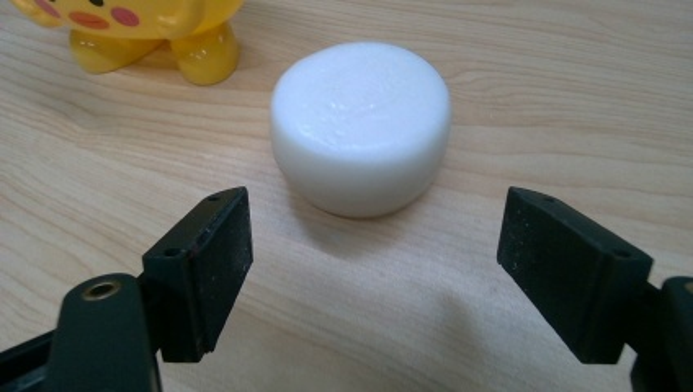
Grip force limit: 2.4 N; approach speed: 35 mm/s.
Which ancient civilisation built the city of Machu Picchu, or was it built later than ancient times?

Machu Picchu was built by the Inca in the 15th century, later than ancient times.

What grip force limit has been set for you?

2.4 N

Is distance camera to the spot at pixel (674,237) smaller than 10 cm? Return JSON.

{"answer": false}

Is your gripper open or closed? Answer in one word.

Open

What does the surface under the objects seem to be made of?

It seems to be made of light-coloured wood or a wood-grain laminate.

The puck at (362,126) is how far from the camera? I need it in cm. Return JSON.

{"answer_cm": 11.2}

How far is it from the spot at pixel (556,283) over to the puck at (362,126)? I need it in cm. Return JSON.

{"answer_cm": 6.8}

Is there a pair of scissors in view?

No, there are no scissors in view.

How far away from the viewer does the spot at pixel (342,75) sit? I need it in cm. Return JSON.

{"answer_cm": 12.5}

